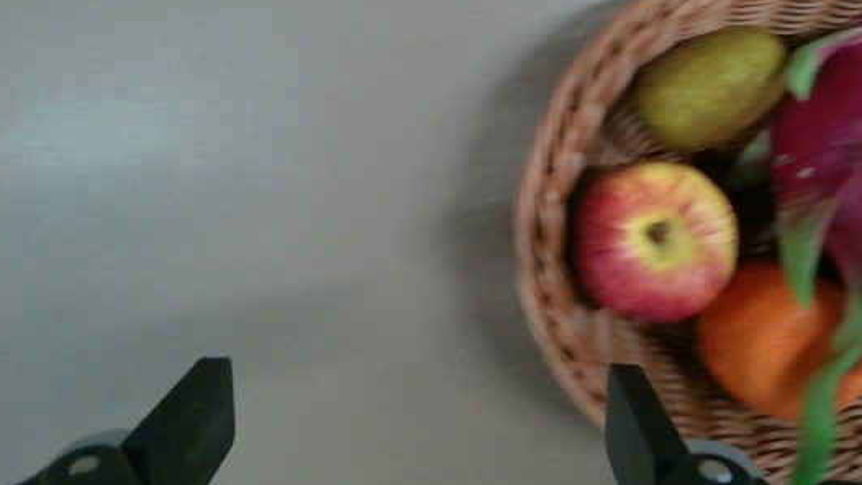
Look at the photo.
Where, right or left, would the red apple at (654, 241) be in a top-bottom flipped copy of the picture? right
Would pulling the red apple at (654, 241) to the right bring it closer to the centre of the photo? no
